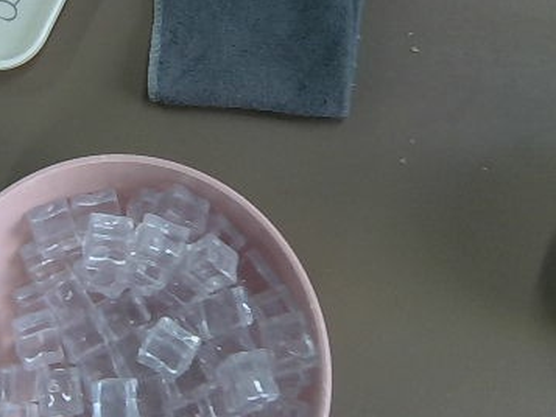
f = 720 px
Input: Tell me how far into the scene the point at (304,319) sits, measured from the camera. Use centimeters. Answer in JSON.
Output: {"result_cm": 35.6}
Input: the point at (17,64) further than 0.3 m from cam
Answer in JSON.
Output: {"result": true}
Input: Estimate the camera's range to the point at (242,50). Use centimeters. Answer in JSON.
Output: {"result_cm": 43.3}
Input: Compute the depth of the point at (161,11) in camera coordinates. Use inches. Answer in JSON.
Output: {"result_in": 17.3}
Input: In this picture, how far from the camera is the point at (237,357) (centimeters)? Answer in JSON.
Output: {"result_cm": 36.0}
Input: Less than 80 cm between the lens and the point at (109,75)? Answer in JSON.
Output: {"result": true}
